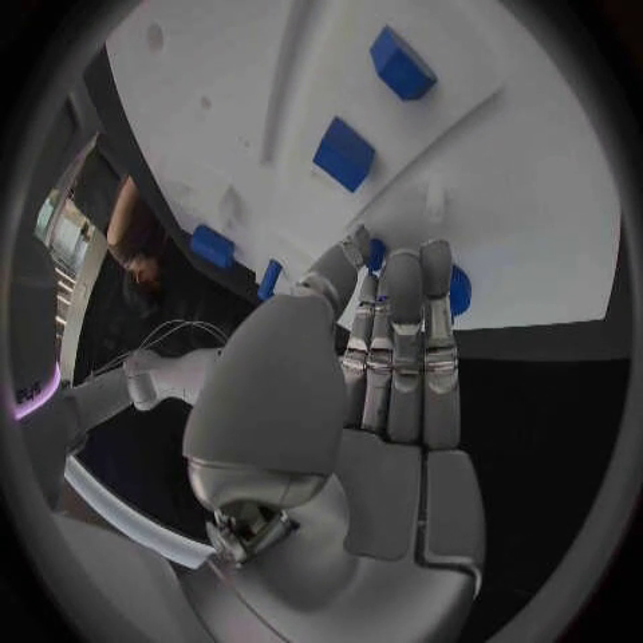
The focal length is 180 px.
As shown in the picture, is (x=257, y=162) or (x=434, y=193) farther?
(x=257, y=162)

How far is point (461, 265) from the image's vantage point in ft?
0.337

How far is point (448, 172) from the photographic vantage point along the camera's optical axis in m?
0.062

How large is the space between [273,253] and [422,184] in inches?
5.92

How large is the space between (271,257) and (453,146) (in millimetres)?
181

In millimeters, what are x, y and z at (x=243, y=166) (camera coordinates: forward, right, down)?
(106, -59, -89)

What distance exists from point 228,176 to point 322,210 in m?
0.084

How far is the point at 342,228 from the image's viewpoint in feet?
0.395

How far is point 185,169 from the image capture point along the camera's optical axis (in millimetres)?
109

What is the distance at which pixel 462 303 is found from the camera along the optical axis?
4.49 inches

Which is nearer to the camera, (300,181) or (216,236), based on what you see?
(300,181)

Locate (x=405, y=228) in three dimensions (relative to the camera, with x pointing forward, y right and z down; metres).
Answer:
(0.104, 0.052, -0.047)

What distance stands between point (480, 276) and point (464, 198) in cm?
5.8

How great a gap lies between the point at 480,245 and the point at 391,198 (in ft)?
0.198

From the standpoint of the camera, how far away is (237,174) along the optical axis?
0.114 meters

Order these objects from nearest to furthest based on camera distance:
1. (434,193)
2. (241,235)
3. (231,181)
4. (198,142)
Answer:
(434,193) → (198,142) → (231,181) → (241,235)

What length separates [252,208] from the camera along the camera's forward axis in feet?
0.479

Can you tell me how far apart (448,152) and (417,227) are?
0.045 m

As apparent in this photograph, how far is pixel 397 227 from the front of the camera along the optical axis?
0.106 meters

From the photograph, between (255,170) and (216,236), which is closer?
(255,170)

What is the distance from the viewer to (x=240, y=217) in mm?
167

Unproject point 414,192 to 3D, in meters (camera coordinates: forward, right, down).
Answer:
(0.080, 0.048, -0.054)

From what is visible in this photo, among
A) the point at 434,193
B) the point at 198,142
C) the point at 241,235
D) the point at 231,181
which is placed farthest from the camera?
the point at 241,235
